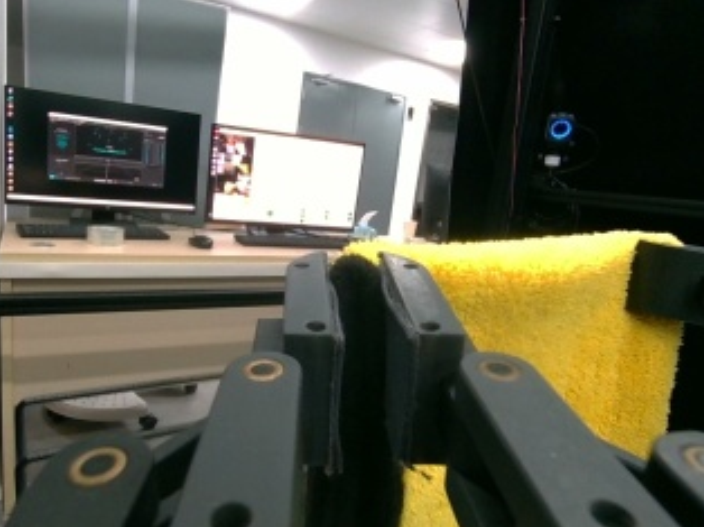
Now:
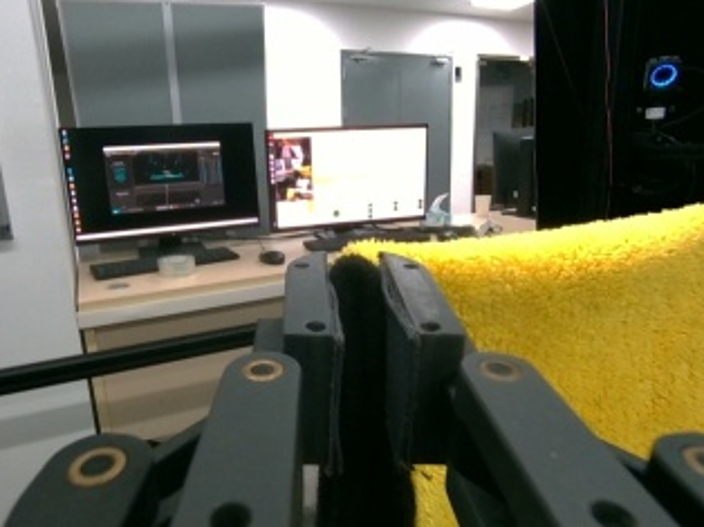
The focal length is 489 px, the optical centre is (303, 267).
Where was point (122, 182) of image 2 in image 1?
[62, 149]
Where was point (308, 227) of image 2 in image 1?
[242, 222]
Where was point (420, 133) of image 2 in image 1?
[358, 151]
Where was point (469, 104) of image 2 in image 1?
[418, 143]
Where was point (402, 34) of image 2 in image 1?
[362, 67]
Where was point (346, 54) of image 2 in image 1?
[308, 77]
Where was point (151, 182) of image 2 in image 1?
[92, 154]
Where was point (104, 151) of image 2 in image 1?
[49, 115]
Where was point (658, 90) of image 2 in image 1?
[555, 141]
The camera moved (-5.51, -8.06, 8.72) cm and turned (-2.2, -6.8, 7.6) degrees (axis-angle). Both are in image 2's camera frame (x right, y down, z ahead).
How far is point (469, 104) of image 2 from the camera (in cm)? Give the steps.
Same point in image 1: (418, 143)
Lens distortion: small
Corrected for the turn = (418, 143) rotated by (2.2, 6.8, -7.6) degrees = (463, 99)
Parallax in x = 463 − 469 = -6 px, too small to triangulate
Estimated depth ≈ 534.0 cm
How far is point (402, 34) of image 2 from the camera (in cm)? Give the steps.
Same point in image 1: (362, 67)
Lens distortion: small
Corrected for the turn = (362, 67) rotated by (2.2, 6.8, -7.6) degrees = (394, 31)
Parallax in x = 394 − 402 = -8 px, too small to triangulate
Estimated depth ≈ 482.4 cm
